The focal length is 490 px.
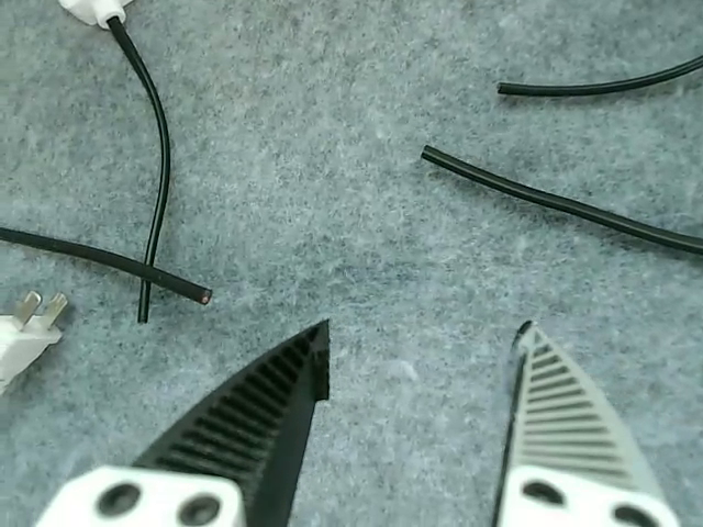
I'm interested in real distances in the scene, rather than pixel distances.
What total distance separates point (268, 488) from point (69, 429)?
150 millimetres

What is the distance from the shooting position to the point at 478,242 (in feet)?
0.545

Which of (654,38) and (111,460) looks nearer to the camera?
(654,38)

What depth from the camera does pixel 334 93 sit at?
18.1cm

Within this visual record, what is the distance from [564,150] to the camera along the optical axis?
0.533ft

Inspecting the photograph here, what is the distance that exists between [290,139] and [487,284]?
0.088 meters

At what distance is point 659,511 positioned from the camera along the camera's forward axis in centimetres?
7.1

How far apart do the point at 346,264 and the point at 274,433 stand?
91 mm

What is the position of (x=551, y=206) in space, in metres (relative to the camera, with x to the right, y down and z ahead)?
(0.064, -0.018, 0.159)

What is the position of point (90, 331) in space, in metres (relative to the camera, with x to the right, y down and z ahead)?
(-0.103, 0.026, 0.197)

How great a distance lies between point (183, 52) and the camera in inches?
7.74

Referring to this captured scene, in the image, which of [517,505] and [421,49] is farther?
[421,49]

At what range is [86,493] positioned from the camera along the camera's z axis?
0.236ft

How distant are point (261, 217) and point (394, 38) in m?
0.080

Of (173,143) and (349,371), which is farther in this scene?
(173,143)

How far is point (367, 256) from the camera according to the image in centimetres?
17.4

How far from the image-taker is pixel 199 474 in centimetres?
7.9
